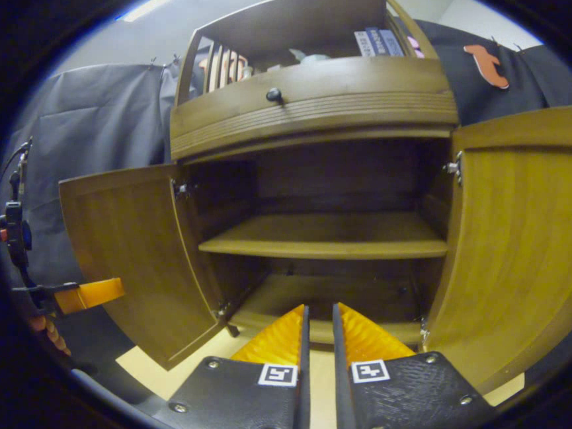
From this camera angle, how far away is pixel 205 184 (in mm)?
524

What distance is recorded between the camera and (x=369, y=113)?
263 mm

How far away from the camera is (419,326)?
40.0cm

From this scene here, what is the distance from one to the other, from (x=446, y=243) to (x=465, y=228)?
8.5cm

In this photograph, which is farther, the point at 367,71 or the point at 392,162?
the point at 392,162

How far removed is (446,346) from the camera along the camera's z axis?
225 millimetres

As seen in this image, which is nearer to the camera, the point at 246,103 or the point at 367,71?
the point at 367,71

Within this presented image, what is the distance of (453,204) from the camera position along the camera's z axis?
0.270m

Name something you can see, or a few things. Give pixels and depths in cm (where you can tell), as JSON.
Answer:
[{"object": "pale floor", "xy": [155, 366]}, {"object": "shoe cabinet", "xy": [314, 108], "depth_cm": 29.2}, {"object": "bottom shelf", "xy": [314, 297], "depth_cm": 64.4}]

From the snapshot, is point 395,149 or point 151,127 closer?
point 395,149

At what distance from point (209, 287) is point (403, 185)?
2.128 ft

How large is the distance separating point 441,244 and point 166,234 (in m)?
0.551

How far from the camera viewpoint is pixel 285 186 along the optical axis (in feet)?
2.331

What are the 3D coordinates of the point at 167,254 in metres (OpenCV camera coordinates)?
(-0.263, 0.097, 0.409)

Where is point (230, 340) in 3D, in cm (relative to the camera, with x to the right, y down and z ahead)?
(-19.2, 44.7, 54.9)

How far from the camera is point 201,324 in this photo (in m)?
0.472

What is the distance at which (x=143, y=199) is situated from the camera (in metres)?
0.352

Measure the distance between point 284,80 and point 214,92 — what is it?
153 mm
